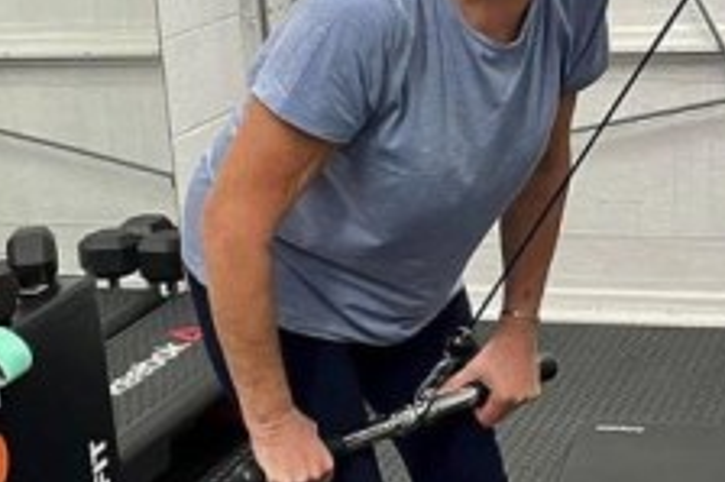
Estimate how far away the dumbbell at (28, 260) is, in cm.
252.0
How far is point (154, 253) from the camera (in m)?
3.332
